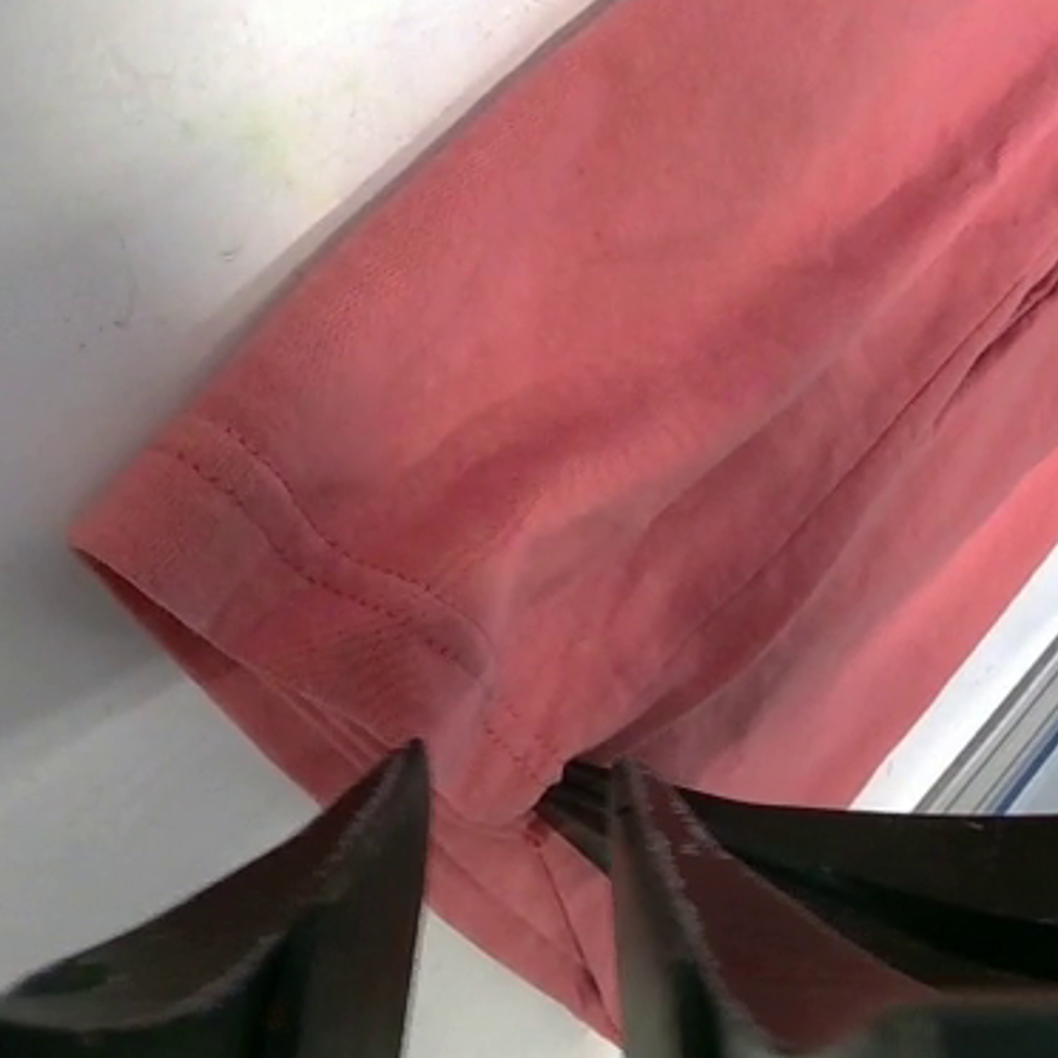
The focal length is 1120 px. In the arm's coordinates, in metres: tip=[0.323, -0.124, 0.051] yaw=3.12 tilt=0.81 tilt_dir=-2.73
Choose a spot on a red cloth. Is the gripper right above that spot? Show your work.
Red cloth: at (689, 410)
Spot straight below the gripper: (405, 698)
Offset right in the picture ~ 0.065 m
Offset up in the picture ~ 0.027 m
Picture right, in the arm's axes = (cos(yaw), sin(yaw)) = (cos(3.12), sin(3.12)) = (-1.000, 0.022)
Picture up, in the arm's axes = (-sin(yaw), cos(yaw)) = (-0.022, -1.000)
Move = offset right * picture right + offset up * picture up = 0.065 * (-1.000, 0.022) + 0.027 * (-0.022, -1.000) = (-0.066, -0.026) m
Target = tip + move = (0.323, -0.124) + (-0.066, -0.026) = (0.257, -0.150) m
Distance to move = sqrt((-0.066)**2 + (-0.026)**2) = 0.071 m
Lined up (within 0.02 m)? 0.071 >= 0.02, so no
